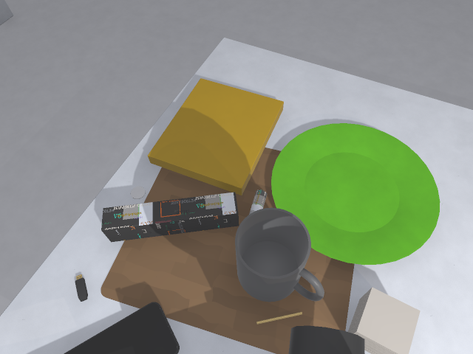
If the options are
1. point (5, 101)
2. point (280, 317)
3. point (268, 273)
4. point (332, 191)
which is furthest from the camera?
point (5, 101)

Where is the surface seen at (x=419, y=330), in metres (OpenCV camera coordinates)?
(0.242, 0.203, 0.472)

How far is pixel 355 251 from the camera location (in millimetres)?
517

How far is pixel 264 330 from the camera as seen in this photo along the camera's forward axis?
47.6 cm

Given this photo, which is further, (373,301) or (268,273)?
(268,273)

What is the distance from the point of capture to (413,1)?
6.509 feet

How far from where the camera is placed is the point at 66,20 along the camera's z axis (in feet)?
6.482

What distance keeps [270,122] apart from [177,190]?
0.678 feet

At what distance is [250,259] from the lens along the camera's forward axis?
0.525 metres

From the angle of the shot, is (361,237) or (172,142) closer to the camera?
(361,237)

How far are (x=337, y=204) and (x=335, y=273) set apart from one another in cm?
11.2

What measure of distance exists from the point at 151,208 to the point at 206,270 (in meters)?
0.122

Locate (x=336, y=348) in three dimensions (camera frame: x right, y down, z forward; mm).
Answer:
(100, 171, 356)

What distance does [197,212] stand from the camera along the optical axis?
0.522 m

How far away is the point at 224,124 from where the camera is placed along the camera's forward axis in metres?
0.641

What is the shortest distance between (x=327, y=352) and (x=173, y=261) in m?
0.260

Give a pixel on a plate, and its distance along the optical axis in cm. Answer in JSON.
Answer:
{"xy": [357, 192], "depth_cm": 58.1}

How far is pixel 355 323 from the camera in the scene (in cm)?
44.5
